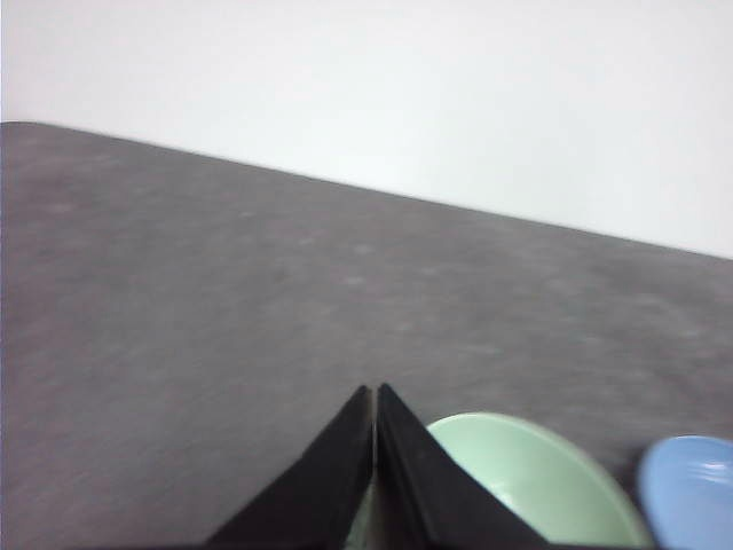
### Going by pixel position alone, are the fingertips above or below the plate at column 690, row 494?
The fingertips appear above the plate at column 690, row 494 in the photo.

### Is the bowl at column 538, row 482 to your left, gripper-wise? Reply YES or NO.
NO.

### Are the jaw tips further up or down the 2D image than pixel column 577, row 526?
In the 2D image, the jaw tips appear further up.

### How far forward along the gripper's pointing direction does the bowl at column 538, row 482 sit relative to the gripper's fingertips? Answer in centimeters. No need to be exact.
The bowl at column 538, row 482: 15 cm.

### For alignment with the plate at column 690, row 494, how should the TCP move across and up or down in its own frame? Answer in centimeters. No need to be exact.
Shift 23 cm to the right and 21 cm down.

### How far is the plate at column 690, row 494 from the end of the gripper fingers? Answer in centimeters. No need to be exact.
Something like 37 cm.

